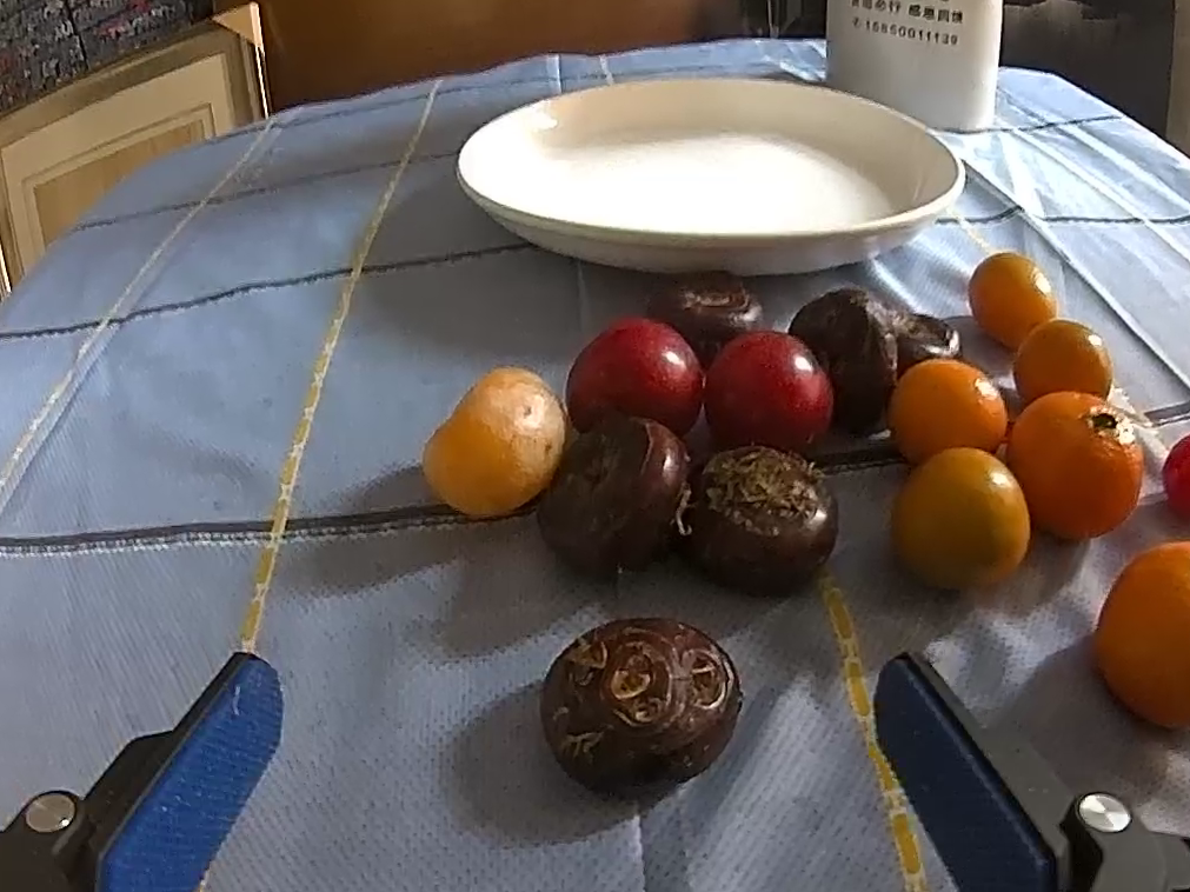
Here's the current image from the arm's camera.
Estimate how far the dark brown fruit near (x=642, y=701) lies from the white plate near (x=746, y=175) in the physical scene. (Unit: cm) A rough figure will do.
It comes to 32 cm.
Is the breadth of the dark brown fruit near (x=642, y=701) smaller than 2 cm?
no
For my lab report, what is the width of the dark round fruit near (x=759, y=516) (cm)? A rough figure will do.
4 cm, roughly.
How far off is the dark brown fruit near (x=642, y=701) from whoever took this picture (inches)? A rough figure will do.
Estimated at 5 in.
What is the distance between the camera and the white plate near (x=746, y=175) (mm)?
The white plate near (x=746, y=175) sits about 366 mm away.
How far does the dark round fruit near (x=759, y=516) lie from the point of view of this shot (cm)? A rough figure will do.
It's about 17 cm away.
